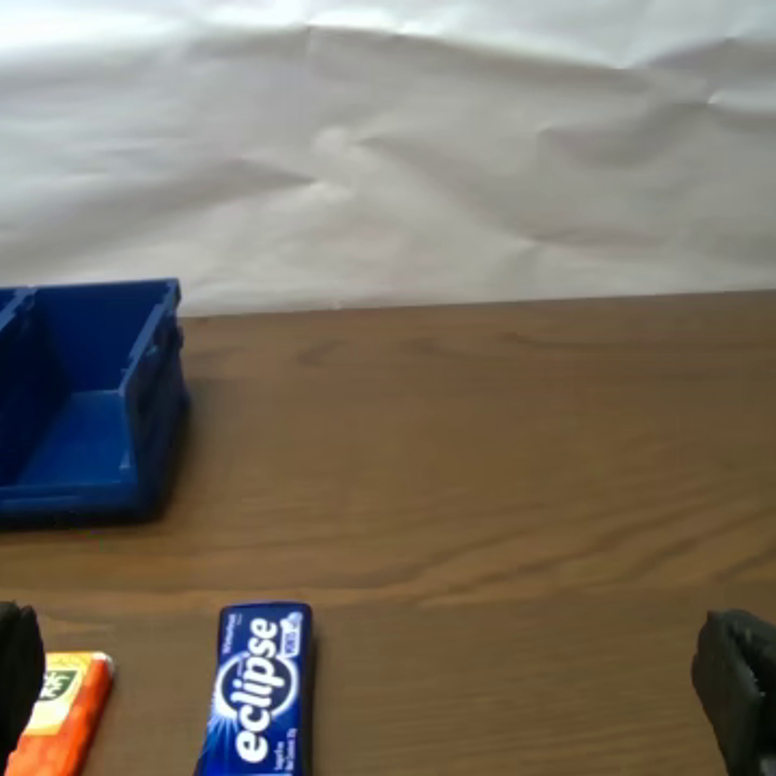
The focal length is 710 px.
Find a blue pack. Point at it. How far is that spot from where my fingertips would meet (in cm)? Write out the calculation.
Where the fingertips would meet: at (377, 611), depth: about 9.9 cm
Blue pack: at (255, 688), depth: about 26.2 cm
Forward = object depth - fingertip depth = 26.2 - 9.9 = 16.3 cm
Right of the fingertips: about -4.5 cm
Down from the fingertips: about 7.9 cm
Distance = sqrt(forward^2 + right^2 + down^2) = sqrt(16.3^2 + (-4.5)^2 + 7.9^2) = 18.7 cm
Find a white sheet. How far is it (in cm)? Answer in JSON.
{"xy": [402, 149], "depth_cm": 56.1}
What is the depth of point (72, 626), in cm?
32.0
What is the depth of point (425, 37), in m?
0.520
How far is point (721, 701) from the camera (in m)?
0.097
